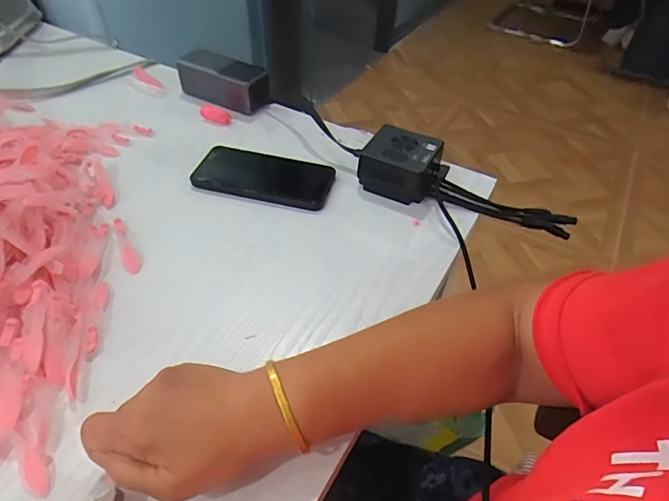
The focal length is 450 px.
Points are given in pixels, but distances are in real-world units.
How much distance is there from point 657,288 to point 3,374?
0.430m

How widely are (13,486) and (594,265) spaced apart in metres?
1.624

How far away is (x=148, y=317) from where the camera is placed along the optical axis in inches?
15.69

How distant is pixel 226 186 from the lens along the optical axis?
20.42 inches

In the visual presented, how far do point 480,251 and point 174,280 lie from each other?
115.4 centimetres

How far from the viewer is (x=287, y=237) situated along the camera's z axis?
0.474 m

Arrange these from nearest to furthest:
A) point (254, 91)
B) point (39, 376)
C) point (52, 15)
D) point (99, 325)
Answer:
point (39, 376), point (99, 325), point (254, 91), point (52, 15)

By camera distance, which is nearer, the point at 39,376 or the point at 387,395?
the point at 387,395

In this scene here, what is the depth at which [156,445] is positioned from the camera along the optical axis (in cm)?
26.5

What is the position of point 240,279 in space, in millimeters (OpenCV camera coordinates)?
(-90, 28, 433)

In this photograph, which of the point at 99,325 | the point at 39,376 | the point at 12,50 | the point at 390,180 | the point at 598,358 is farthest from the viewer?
the point at 12,50

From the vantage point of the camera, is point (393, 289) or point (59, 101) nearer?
point (393, 289)

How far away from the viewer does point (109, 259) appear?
0.439m

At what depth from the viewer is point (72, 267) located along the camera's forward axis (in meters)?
0.415

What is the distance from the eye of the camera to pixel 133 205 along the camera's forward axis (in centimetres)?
49.5

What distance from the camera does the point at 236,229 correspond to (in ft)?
1.577

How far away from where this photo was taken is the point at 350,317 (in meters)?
0.408

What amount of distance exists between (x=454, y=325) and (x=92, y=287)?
1.053 feet

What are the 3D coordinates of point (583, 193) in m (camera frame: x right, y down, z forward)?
(0.817, -0.186, 1.483)

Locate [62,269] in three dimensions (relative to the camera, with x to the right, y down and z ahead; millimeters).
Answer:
(-240, 16, 397)

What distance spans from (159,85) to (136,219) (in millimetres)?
302

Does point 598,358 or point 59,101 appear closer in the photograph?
point 598,358
